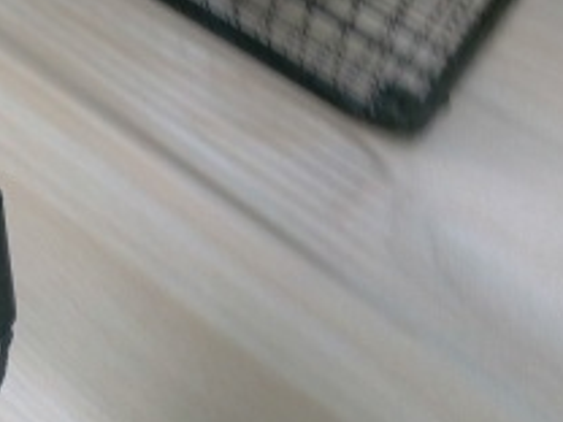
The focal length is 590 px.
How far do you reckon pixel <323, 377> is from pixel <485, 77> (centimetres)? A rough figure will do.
12 centimetres.
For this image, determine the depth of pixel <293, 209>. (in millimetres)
197 millimetres.
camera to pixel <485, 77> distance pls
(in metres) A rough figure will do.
0.22 metres.
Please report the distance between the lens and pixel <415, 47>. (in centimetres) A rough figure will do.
22 centimetres.
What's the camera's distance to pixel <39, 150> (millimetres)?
198 millimetres.
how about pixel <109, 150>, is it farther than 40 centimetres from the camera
No.
